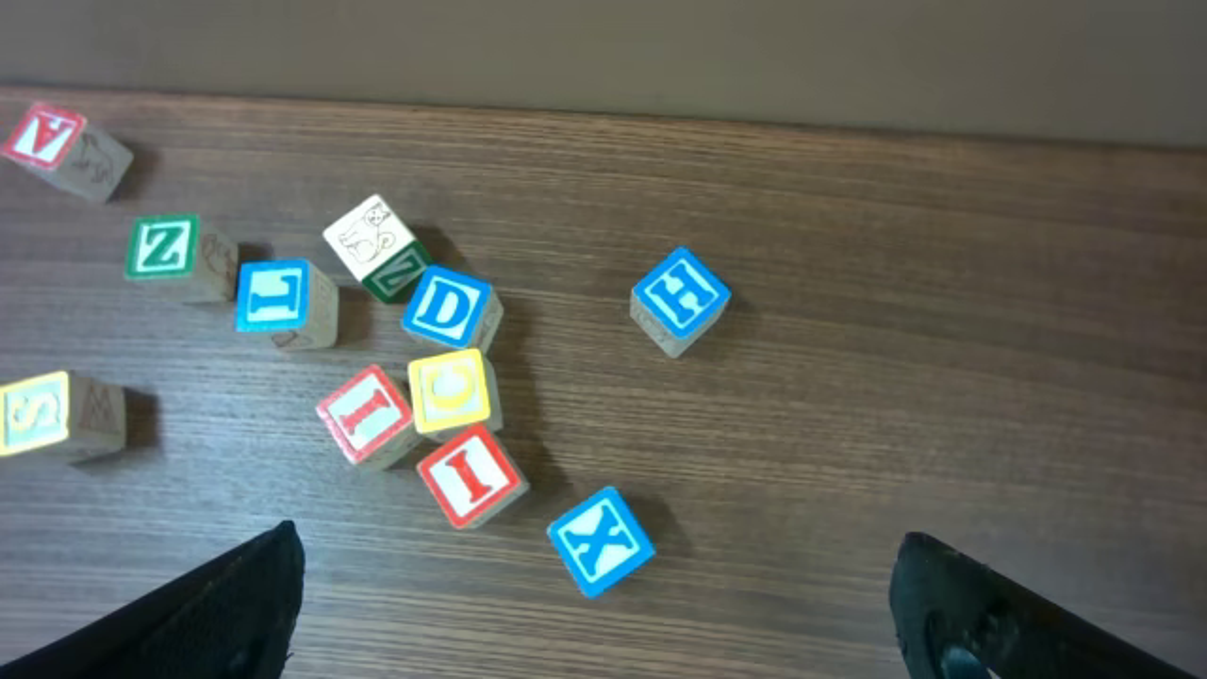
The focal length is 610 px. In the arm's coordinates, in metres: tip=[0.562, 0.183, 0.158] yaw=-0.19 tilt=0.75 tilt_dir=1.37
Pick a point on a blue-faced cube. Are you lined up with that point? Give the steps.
Blue-faced cube: at (600, 544)
Spot straight below the gripper: (595, 550)
Gap right in the picture ≈ 0.002 m
Gap up in the picture ≈ 0.002 m
Picture right, in the arm's axes = (cos(yaw), sin(yaw)) = (cos(-0.19), sin(-0.19)) = (0.982, -0.189)
Picture up, in the arm's axes = (-sin(yaw), cos(yaw)) = (0.189, 0.982)
Move = gap right × picture right + gap up × picture up = 0.002 × (0.982, -0.189) + 0.002 × (0.189, 0.982) = (0.002, 0.002) m
New position = tip + move = (0.562, 0.183) + (0.002, 0.002) = (0.564, 0.185) m
Distance to move = √(0.002² + 0.002²) = 0.003 m
Lined up (within 0.02 m)? 0.003 < 0.02, so yes
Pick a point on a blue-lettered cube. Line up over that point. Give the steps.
Blue-lettered cube: at (455, 310)
Spot straight below the gripper: (595, 550)
Gap right in the picture ≈ -0.057 m
Gap up in the picture ≈ 0.092 m
Picture right, in the arm's axes = (cos(yaw), sin(yaw)) = (cos(-0.19), sin(-0.19)) = (0.982, -0.189)
Picture up, in the arm's axes = (-sin(yaw), cos(yaw)) = (0.189, 0.982)
Move = gap right × picture right + gap up × picture up = -0.057 × (0.982, -0.189) + 0.092 × (0.189, 0.982) = (-0.039, 0.101) m
New position = tip + move = (0.562, 0.183) + (-0.039, 0.101) = (0.523, 0.284) m
Distance to move = √((-0.039)² + 0.101²) = 0.108 m
Already lined up (within 0.02 m)? 0.108 ≥ 0.02, so no
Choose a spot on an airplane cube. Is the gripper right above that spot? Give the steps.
Airplane cube: at (61, 148)
Spot straight below the gripper: (595, 550)
Gap right in the picture ≈ -0.246 m
Gap up in the picture ≈ 0.173 m
Picture right, in the arm's axes = (cos(yaw), sin(yaw)) = (cos(-0.19), sin(-0.19)) = (0.982, -0.189)
Picture up, in the arm's axes = (-sin(yaw), cos(yaw)) = (0.189, 0.982)
Move = gap right × picture right + gap up × picture up = -0.246 × (0.982, -0.189) + 0.173 × (0.189, 0.982) = (-0.209, 0.216) m
New position = tip + move = (0.562, 0.183) + (-0.209, 0.216) = (0.353, 0.399) m
Distance to move = √((-0.209)² + 0.216²) = 0.301 m
Lined up (within 0.02 m)? 0.301 ≥ 0.02, so no
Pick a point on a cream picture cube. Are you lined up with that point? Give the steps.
Cream picture cube: at (65, 408)
Spot straight below the gripper: (595, 550)
Gap right in the picture ≈ -0.212 m
Gap up in the picture ≈ 0.052 m
Picture right, in the arm's axes = (cos(yaw), sin(yaw)) = (cos(-0.19), sin(-0.19)) = (0.982, -0.189)
Picture up, in the arm's axes = (-sin(yaw), cos(yaw)) = (0.189, 0.982)
Move = gap right × picture right + gap up × picture up = -0.212 × (0.982, -0.189) + 0.052 × (0.189, 0.982) = (-0.198, 0.091) m
New position = tip + move = (0.562, 0.183) + (-0.198, 0.091) = (0.364, 0.274) m
Distance to move = √((-0.198)² + 0.091²) = 0.218 m
Lined up (within 0.02 m)? 0.218 ≥ 0.02, so no
